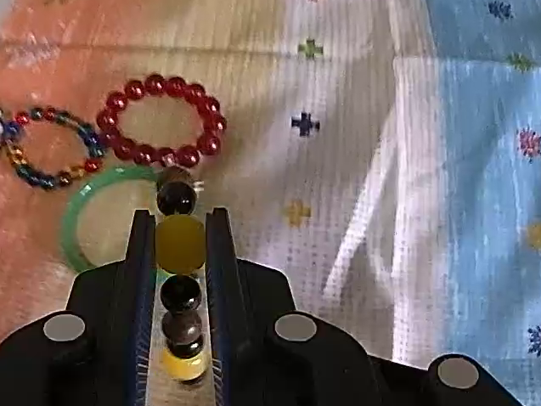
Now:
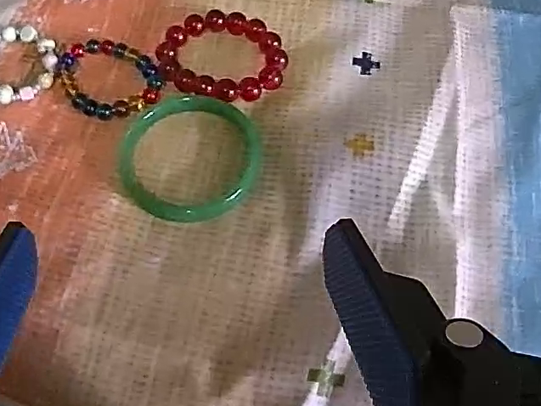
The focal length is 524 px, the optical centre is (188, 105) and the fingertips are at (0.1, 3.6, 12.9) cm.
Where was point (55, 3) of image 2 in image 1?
[0, 68]
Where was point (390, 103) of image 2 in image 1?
[328, 166]
